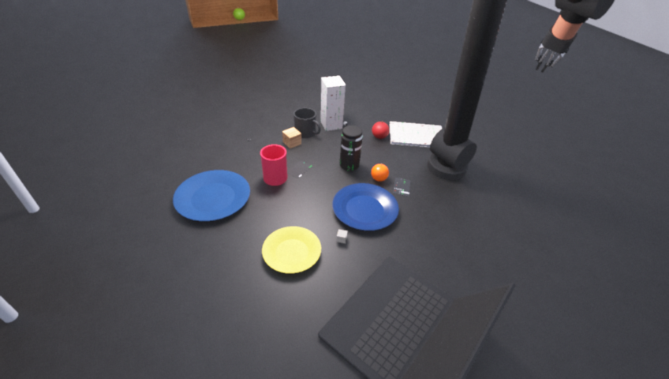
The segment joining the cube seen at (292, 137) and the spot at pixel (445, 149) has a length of two feet.
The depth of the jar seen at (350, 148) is four feet.
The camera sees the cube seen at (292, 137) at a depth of five feet.
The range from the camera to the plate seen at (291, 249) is three feet.
